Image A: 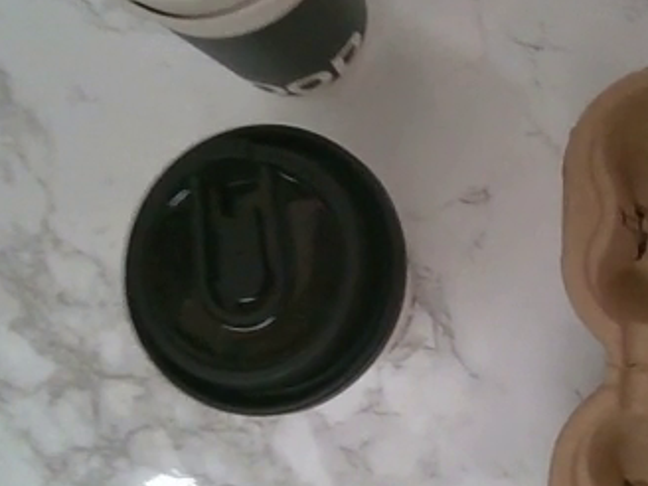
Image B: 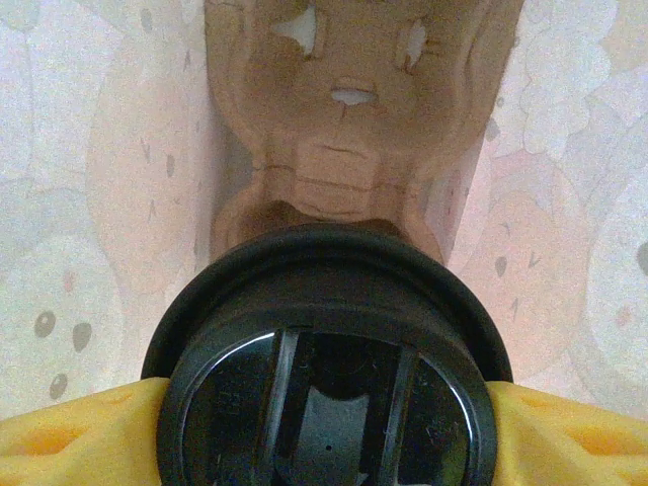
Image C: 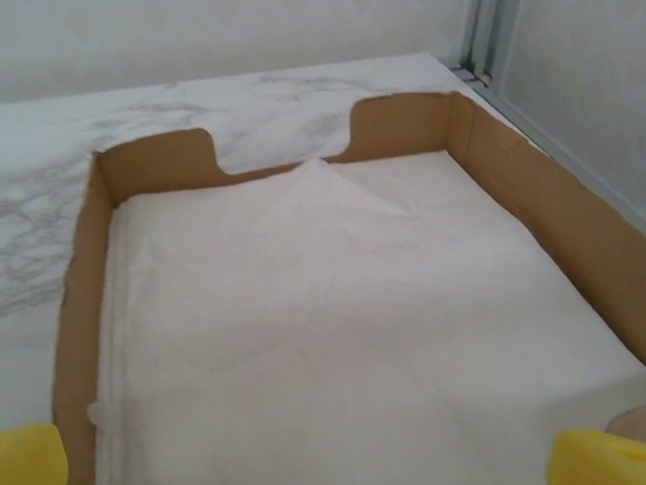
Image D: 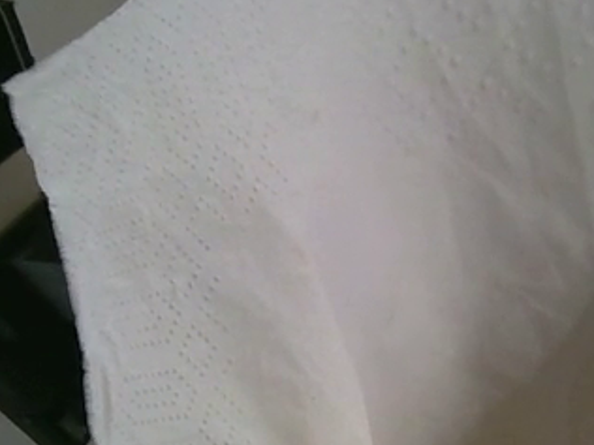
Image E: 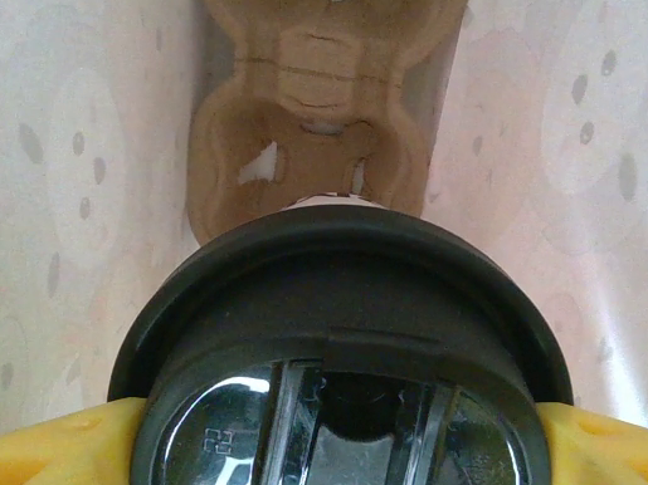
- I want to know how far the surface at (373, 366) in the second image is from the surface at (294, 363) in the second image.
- 0.014 m
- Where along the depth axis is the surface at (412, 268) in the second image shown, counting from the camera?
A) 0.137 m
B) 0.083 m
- B
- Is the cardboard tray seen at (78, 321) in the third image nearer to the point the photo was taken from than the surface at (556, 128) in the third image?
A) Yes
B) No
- A
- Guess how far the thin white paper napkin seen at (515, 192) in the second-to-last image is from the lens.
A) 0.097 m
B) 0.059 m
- A
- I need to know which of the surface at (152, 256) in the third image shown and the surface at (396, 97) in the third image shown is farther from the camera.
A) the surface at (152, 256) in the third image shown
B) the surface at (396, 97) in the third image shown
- B
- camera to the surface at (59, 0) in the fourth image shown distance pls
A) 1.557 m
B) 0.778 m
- B
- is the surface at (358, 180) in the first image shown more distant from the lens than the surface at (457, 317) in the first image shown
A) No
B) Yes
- A
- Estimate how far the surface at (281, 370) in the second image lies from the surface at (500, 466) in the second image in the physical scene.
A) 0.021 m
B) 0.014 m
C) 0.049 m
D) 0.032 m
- C
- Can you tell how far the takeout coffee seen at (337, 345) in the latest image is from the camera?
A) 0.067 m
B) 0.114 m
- A
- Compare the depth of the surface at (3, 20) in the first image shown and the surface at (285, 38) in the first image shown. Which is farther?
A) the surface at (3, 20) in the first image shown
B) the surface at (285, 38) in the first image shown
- A
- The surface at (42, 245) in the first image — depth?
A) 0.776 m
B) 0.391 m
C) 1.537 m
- B
